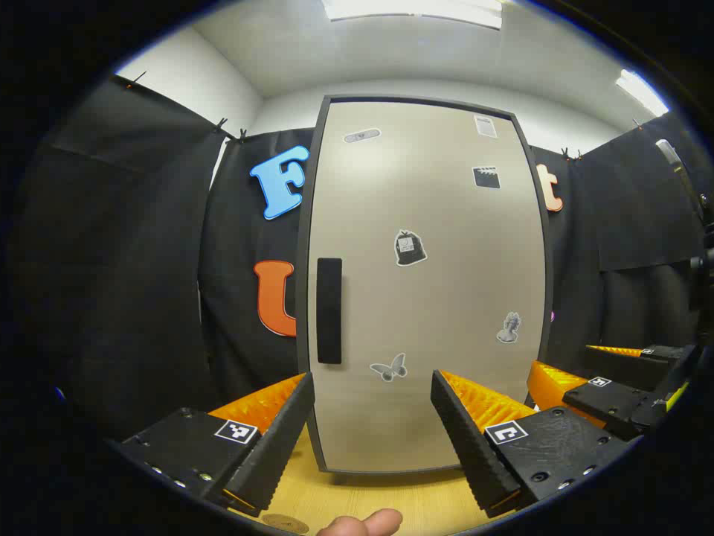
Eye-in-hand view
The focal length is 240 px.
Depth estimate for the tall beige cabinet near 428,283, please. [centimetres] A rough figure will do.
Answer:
32 cm
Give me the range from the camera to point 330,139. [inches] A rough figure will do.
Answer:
14 in
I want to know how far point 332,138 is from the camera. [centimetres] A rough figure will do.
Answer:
35 cm
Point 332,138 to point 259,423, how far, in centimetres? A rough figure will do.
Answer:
43 cm
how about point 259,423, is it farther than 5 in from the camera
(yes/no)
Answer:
no
